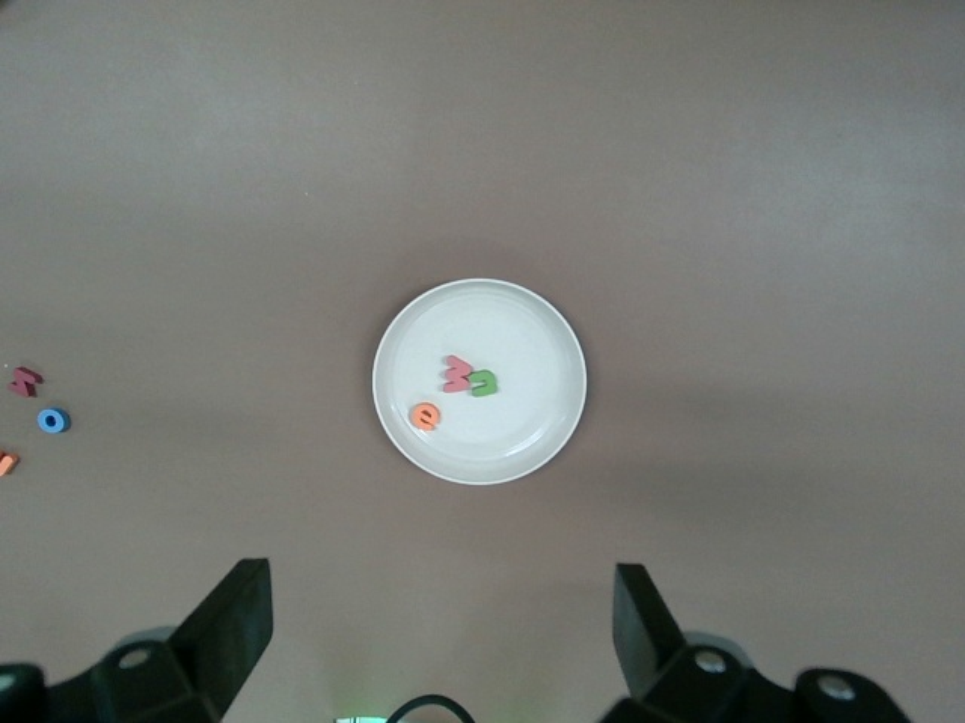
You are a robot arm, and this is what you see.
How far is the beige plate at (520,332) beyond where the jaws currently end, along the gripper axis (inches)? 15.4 inches
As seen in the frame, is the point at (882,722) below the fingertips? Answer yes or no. Yes
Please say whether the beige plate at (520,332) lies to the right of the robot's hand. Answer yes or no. Yes
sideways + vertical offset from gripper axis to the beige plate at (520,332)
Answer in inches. 1.9 inches to the right and 1.7 inches up
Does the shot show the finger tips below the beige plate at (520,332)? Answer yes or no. Yes
